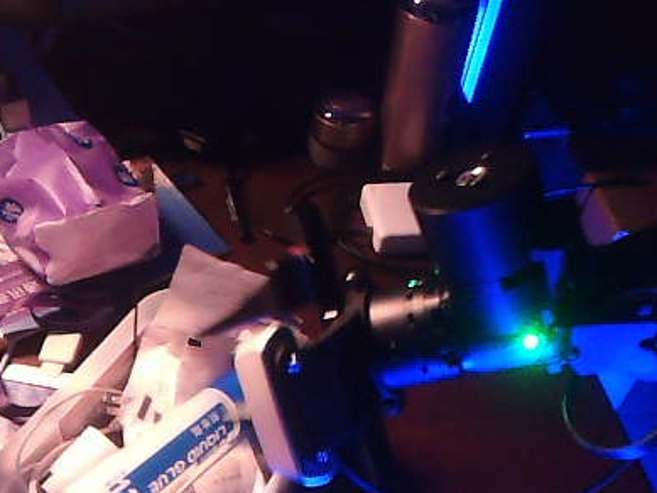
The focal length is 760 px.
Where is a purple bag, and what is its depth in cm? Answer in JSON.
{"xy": [71, 210], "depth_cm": 59.6}
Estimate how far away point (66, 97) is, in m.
0.809
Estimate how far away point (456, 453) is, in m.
0.588
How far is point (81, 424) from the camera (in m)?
0.491
